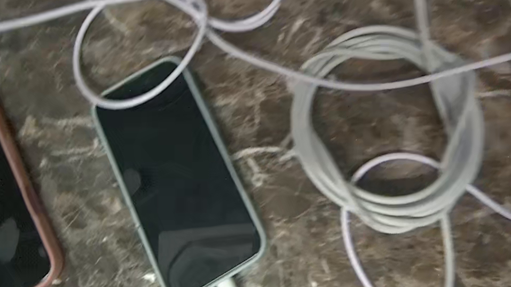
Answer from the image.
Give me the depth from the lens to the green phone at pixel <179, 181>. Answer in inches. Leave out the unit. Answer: 10
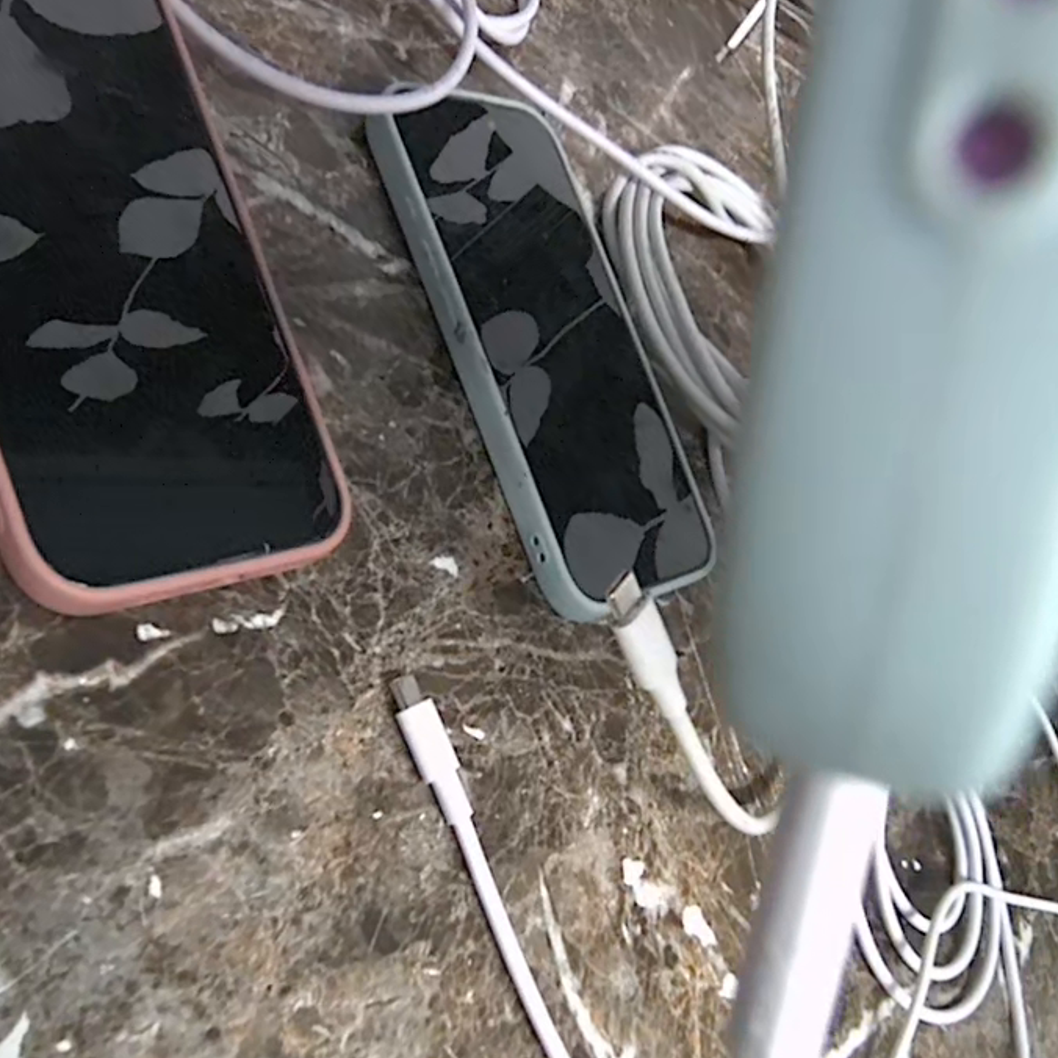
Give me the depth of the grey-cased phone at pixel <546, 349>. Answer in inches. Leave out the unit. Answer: 12
